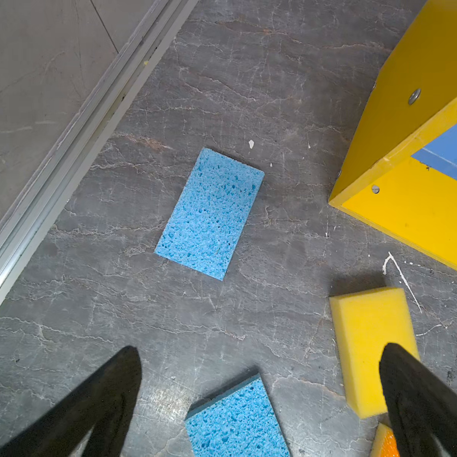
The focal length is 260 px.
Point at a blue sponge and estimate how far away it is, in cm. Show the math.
Position in the image: (202, 230)
Edge pixels: (188, 266), (232, 159)
Size in pixels = √((232 − 188)² + (266 − 159)²) = 116 px
Physical size ≈ 11.9 cm
Depth = focal length × physical size / size in pixels = 260 × 11.9 / 116 = 26.7 cm
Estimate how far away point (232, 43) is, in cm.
33.7
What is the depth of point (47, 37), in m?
0.274
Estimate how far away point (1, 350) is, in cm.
24.1
